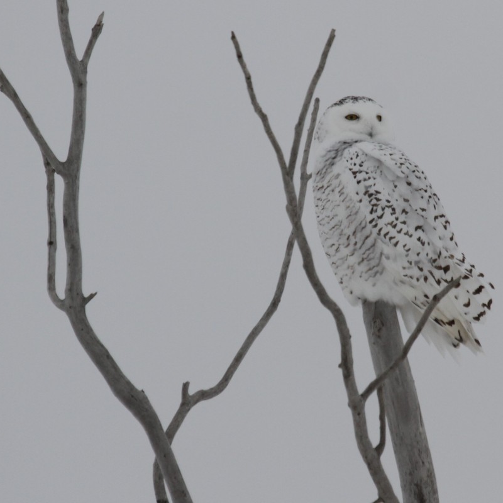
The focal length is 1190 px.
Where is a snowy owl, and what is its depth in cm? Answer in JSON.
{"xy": [390, 227], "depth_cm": 241.8}
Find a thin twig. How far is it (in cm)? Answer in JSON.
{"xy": [52, 237], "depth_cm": 197.6}
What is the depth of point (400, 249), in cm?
240.0
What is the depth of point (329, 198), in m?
2.50
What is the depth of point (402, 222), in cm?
242.2
